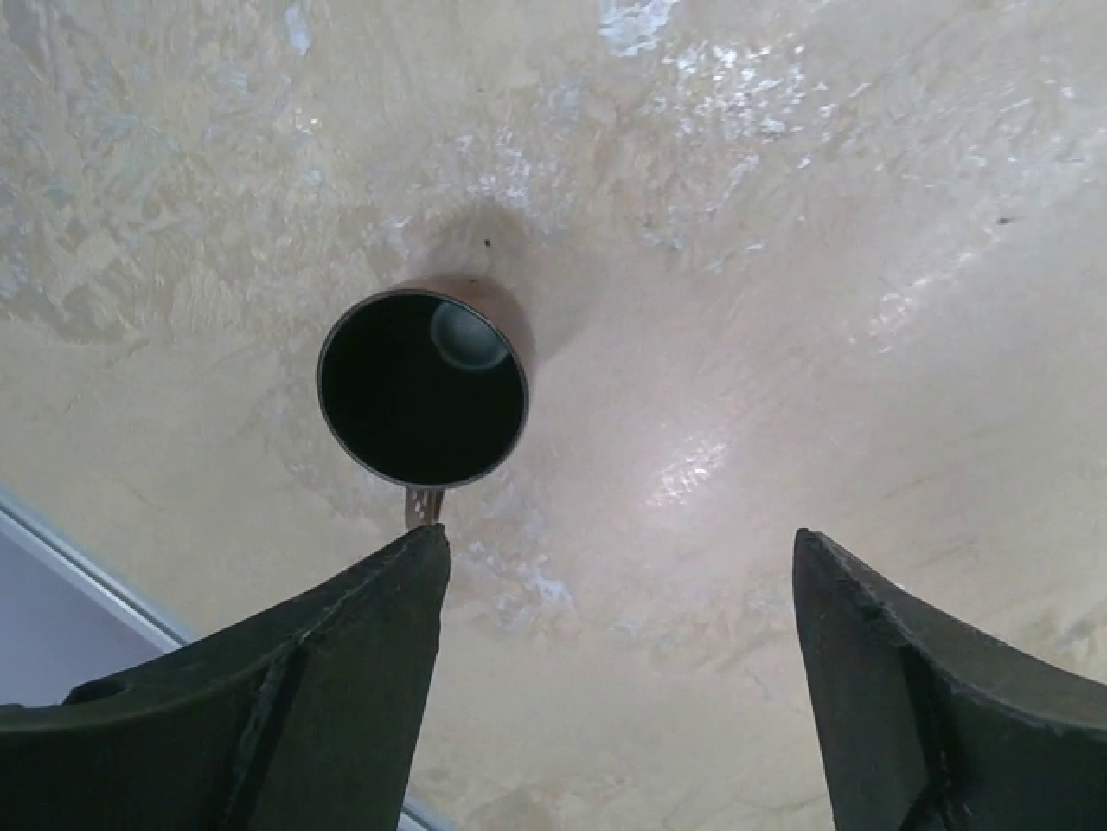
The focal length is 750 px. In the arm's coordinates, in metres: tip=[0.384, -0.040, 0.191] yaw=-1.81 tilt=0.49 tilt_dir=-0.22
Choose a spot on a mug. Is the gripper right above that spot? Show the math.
Mug: at (426, 355)
Spot straight below the gripper: (639, 333)
Gap right in the image ≈ -0.087 m
Gap up in the image ≈ -0.007 m
Image right, in the arm's axes = (cos(yaw), sin(yaw)) = (cos(-1.81), sin(-1.81)) = (-0.237, -0.972)
Image up, in the arm's axes = (-sin(yaw), cos(yaw)) = (0.972, -0.237)
Move = gap right × image right + gap up × image up = -0.087 × (-0.237, -0.972) + (-0.007) × (0.972, -0.237) = (0.014, 0.086) m
Goal = tip + move = (0.384, -0.040) + (0.014, 0.086) = (0.398, 0.046) m
Distance to move = √(0.014² + 0.086²) = 0.087 m
Lined up (within 0.02 m)? 0.087 ≥ 0.02, so no
